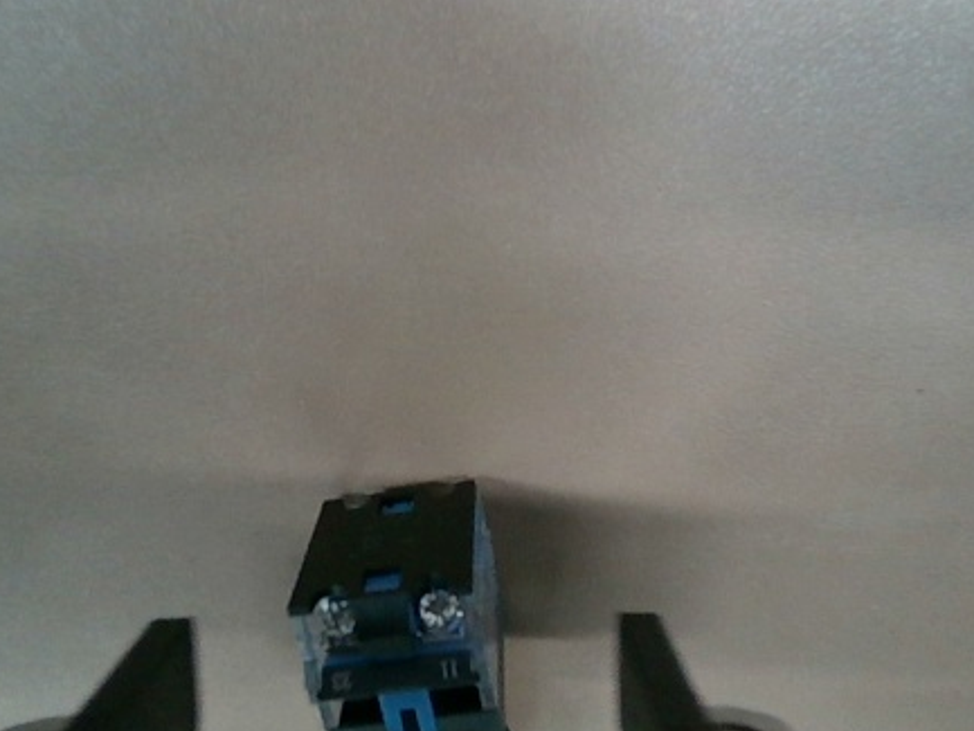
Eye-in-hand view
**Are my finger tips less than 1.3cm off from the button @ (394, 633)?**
no

